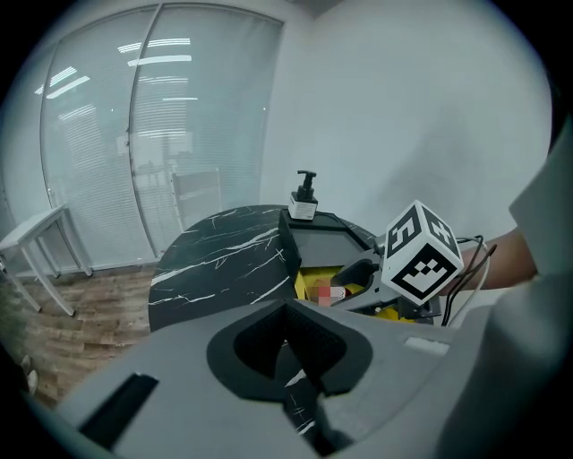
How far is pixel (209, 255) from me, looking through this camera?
12.8 inches
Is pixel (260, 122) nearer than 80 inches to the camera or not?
yes
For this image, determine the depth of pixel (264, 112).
36.4 inches
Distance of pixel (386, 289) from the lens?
5.6 inches
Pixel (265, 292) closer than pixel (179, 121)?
yes
